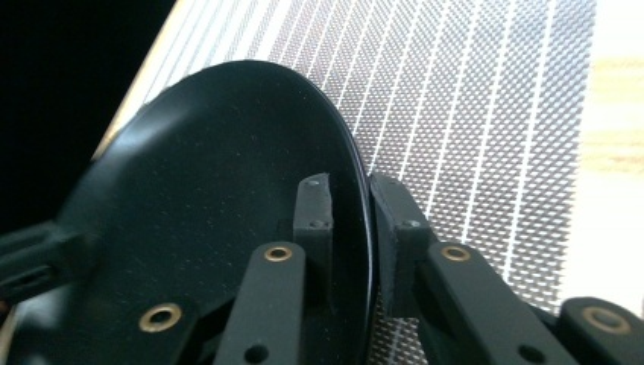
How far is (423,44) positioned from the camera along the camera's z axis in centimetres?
13.9

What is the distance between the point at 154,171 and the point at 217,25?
12.2cm

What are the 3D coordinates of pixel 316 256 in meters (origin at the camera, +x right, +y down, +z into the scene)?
(-0.001, 0.016, 0.073)

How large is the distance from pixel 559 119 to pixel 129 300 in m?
0.213

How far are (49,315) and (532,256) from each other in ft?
0.793

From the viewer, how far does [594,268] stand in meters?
0.083

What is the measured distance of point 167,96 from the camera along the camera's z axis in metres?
0.192

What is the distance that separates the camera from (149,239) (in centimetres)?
18.9

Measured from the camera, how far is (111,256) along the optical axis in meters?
0.196

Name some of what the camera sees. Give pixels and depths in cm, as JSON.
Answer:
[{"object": "plate", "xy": [205, 174], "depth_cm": 18.2}]

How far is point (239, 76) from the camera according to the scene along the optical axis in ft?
0.546

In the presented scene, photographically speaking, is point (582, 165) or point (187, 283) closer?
point (582, 165)

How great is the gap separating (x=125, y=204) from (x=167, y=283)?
6.5 centimetres

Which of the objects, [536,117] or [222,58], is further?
[222,58]

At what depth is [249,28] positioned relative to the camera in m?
0.220

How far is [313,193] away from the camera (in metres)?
0.088

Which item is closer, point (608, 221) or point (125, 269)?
point (608, 221)

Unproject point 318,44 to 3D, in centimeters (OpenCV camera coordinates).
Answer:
(-0.2, -7.3, 17.5)
